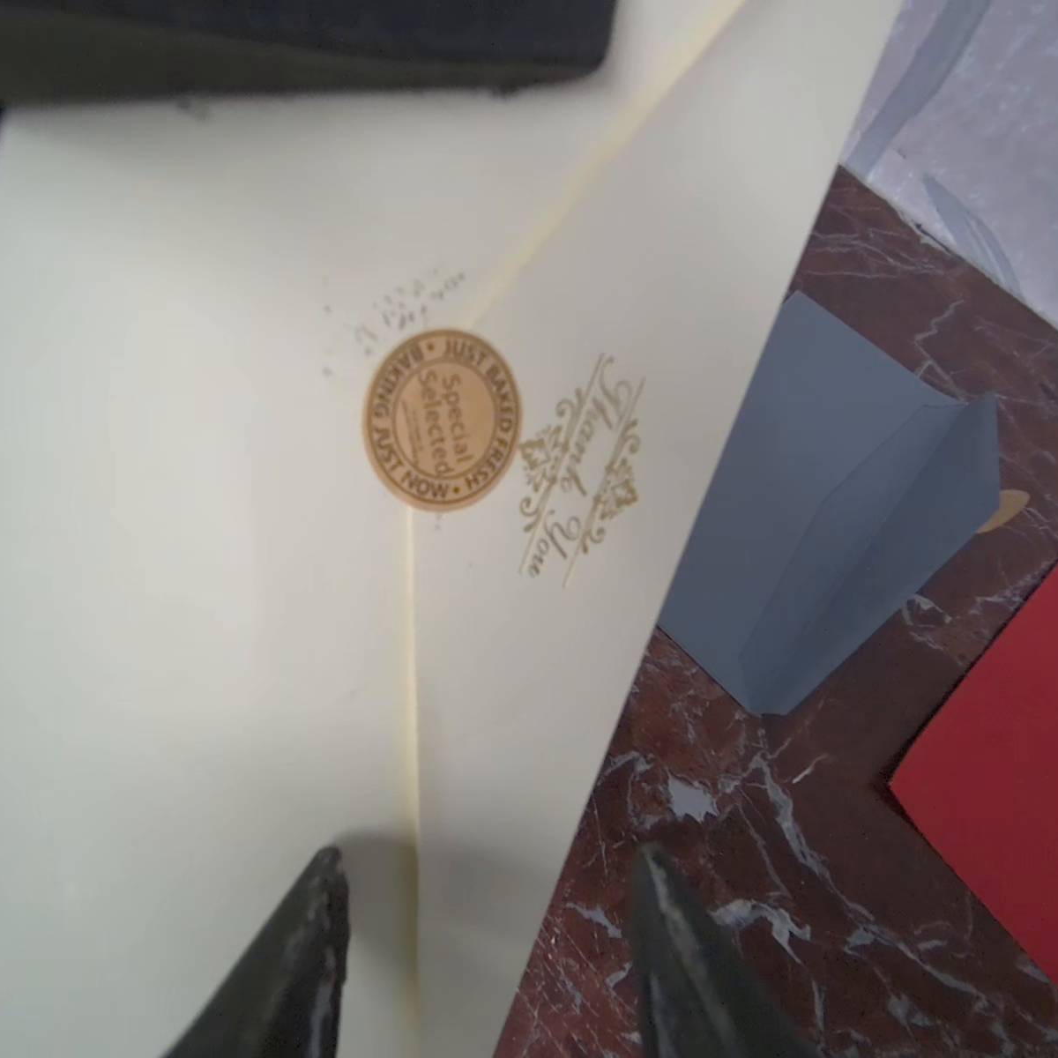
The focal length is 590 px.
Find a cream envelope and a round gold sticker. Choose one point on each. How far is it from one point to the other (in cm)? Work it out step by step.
Cream envelope: pixel (202, 666), depth ~ 8.3 cm
Round gold sticker: pixel (443, 409), depth ~ 8.7 cm
Difference across the image ~ 4.8 cm
Depth difference = 8.7 - 8.3 = 0.4 cm
Straight-line distance = sqrt(difference across the image**2 + depth difference**2) = sqrt(4.8**2 + 0.4**2) = 4.8 cm
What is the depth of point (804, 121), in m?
0.101
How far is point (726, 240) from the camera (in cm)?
9.9
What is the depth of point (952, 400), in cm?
33.6
